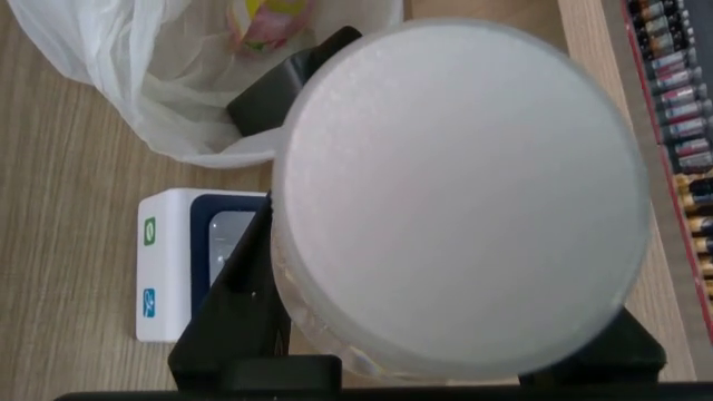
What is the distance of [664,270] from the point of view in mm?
202
